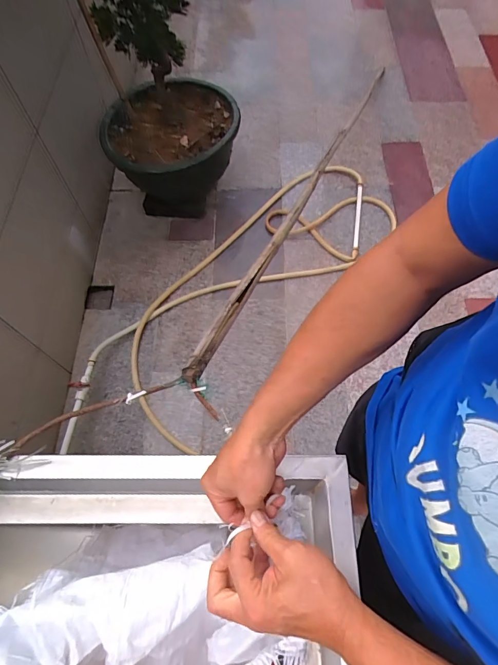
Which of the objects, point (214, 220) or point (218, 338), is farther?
point (214, 220)

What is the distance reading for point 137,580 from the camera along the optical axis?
1.368 feet

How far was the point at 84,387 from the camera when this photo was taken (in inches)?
48.15

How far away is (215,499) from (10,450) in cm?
28.9

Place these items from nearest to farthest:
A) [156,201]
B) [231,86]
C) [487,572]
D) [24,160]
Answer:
[487,572] → [24,160] → [156,201] → [231,86]

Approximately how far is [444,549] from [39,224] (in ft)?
4.53

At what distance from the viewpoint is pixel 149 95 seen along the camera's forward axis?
4.604 ft

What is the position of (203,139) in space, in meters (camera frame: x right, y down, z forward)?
(-0.167, -0.707, 1.412)

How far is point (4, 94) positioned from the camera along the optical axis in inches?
40.04

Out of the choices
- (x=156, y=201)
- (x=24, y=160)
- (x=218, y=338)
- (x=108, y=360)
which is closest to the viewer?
(x=218, y=338)

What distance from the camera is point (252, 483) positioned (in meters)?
0.40

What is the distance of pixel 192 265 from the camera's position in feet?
5.23

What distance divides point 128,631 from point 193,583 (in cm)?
7.8

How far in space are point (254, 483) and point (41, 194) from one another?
123.5 centimetres

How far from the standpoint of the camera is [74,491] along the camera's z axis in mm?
512

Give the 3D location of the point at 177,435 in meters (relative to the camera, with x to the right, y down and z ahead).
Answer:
(-0.239, 0.346, 1.295)

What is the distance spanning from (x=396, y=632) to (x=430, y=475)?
0.15 m

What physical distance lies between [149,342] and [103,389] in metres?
0.23

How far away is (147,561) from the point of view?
0.54 m

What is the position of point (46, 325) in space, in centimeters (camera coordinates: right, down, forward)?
(-70.4, -2.6, 134.0)

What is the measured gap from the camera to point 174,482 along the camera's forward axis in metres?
0.51

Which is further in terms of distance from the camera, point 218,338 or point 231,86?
point 231,86

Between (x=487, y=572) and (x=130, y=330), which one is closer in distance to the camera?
(x=487, y=572)
